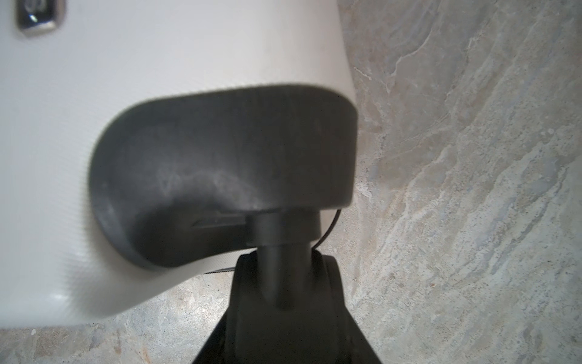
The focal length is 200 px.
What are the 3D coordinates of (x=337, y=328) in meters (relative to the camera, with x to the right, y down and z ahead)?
(0.018, 0.038, 0.063)

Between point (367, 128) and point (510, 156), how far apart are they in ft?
0.513

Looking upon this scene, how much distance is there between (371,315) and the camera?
9.35 inches

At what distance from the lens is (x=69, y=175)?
0.057 m

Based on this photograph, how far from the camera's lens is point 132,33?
0.056 m

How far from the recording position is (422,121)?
0.243m

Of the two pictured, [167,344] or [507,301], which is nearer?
[507,301]

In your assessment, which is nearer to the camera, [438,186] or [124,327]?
[438,186]

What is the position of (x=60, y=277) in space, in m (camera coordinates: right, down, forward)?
(-0.061, 0.021, 0.057)

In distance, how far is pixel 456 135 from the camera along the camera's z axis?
0.778 ft

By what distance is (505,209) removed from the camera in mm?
226

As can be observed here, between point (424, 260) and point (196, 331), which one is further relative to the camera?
point (196, 331)

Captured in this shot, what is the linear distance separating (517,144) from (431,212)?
11.6 centimetres

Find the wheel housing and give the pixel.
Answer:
(220, 170)

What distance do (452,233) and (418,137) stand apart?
0.110 metres

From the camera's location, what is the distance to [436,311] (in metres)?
0.229

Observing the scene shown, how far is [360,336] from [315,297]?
0.056 feet

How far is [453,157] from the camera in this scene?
236 millimetres
